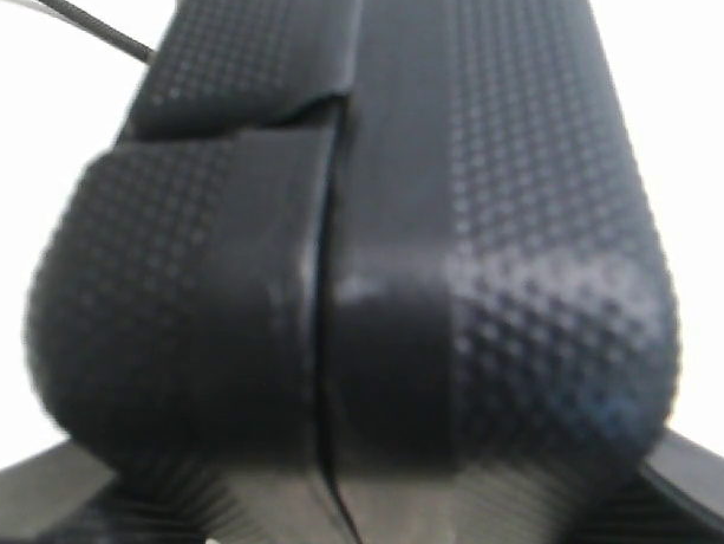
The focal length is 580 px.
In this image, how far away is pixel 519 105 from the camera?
5.4 cm

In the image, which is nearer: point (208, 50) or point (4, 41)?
point (208, 50)

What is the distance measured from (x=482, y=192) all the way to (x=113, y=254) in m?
0.032

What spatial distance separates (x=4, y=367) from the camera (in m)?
0.209

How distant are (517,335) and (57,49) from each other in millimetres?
316

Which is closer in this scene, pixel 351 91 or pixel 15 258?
pixel 351 91

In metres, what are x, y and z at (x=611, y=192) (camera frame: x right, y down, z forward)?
(0.022, -0.007, 0.051)

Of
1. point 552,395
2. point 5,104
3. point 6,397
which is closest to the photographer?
point 552,395

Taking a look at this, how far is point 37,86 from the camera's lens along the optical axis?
0.897ft

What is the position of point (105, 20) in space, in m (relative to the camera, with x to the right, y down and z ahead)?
(-0.137, -0.134, 0.308)

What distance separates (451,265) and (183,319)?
0.023 meters

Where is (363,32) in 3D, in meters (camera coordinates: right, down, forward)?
(0.000, -0.025, 0.060)

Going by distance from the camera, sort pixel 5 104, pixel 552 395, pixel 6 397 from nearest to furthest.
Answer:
pixel 552 395, pixel 6 397, pixel 5 104

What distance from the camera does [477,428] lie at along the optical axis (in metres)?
0.049

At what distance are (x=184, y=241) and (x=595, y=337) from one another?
35 mm

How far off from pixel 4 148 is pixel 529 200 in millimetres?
266

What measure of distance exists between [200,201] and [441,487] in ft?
0.110

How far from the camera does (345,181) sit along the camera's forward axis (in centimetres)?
5.2

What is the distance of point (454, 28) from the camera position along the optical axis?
2.31 inches

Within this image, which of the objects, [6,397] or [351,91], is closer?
[351,91]

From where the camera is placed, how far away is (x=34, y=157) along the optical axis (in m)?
0.254

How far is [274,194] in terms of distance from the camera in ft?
0.170

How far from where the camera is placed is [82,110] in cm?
27.7
